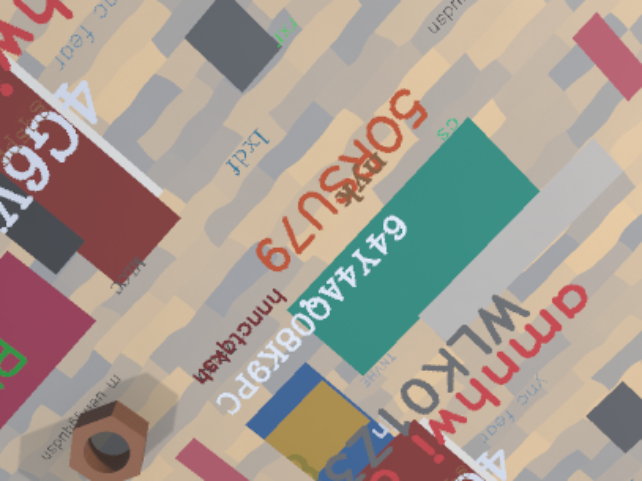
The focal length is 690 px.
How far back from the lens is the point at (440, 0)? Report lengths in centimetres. 30.2 centimetres
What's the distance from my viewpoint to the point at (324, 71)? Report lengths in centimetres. 30.1 centimetres
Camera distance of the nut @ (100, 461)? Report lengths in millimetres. 313 millimetres
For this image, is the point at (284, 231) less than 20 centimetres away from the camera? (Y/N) N
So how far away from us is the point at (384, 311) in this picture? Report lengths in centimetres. 32.5 centimetres
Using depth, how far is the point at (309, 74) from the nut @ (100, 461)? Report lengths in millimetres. 199 millimetres
